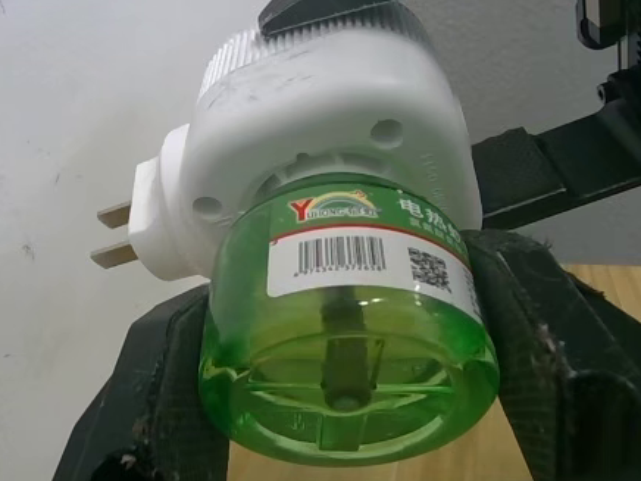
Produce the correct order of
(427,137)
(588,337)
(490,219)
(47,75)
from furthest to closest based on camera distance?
(47,75) > (490,219) > (427,137) > (588,337)

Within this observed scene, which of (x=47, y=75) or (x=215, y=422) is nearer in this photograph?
(x=215, y=422)

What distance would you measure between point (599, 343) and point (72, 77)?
0.710ft

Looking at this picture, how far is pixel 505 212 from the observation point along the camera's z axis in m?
0.141

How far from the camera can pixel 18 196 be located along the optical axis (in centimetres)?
20.3

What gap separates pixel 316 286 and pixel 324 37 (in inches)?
2.04

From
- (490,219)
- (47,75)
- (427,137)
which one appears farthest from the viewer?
(47,75)

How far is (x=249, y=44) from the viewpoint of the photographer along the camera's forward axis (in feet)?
0.359

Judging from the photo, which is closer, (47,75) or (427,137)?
(427,137)

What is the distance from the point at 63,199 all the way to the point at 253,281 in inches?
6.91

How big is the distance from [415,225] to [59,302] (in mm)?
191

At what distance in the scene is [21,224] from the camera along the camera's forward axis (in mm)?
205

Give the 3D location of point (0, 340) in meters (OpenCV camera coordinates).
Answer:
(-0.115, 0.036, 0.201)

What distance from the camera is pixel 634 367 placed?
0.214 feet

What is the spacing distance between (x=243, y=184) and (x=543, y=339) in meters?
0.053

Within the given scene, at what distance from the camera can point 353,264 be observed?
7.5cm

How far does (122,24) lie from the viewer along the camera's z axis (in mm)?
251

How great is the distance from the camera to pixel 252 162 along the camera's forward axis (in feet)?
0.313

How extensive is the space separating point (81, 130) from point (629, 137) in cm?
19.5

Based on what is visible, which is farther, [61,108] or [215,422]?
[61,108]

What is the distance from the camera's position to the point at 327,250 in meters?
0.077

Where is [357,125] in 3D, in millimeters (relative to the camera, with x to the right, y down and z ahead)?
(6, -18, 94)

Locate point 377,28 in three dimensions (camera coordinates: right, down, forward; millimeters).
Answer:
(10, -38, 106)
